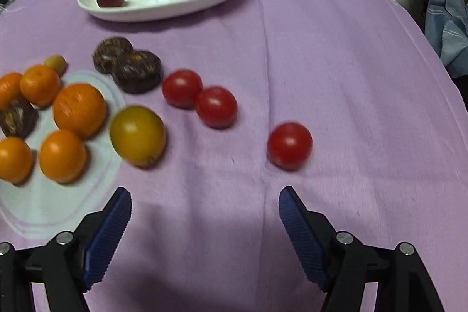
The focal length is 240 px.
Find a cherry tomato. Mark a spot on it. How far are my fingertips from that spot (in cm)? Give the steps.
Where the fingertips would meet: pixel (207, 193), depth ≈ 12.9 cm
Cherry tomato: pixel (289, 145), depth ≈ 13.7 cm
Ahead = object depth − fingertip depth = 13.7 − 12.9 = 0.8 cm
Right of the fingertips ≈ 4.9 cm
Down from the fingertips ≈ -2.6 cm
Distance = √(ahead² + right² + down²) = √(0.8² + 4.9² + (-2.6)²) = 5.6 cm
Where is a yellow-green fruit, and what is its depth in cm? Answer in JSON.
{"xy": [137, 130], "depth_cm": 13.9}
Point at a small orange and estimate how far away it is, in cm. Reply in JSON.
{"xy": [61, 151], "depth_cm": 13.7}
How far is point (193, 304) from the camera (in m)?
0.11
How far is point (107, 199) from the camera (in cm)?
14.6
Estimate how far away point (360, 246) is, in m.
0.06
